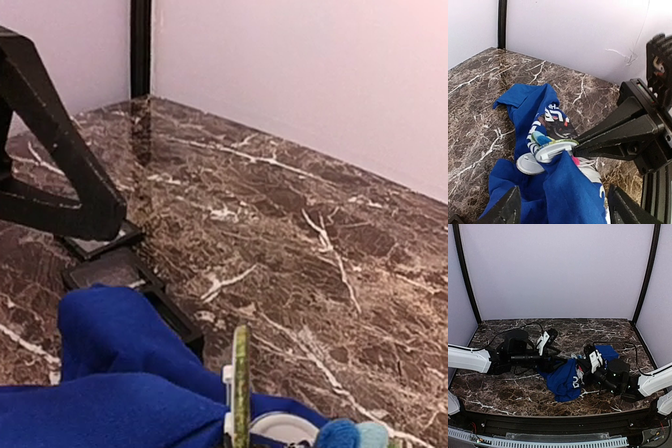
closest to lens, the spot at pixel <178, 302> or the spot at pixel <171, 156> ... spot at pixel <178, 302>
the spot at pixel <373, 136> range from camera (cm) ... 60.2
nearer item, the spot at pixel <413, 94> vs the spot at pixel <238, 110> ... spot at pixel <413, 94>
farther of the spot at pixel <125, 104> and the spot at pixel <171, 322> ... spot at pixel <125, 104>
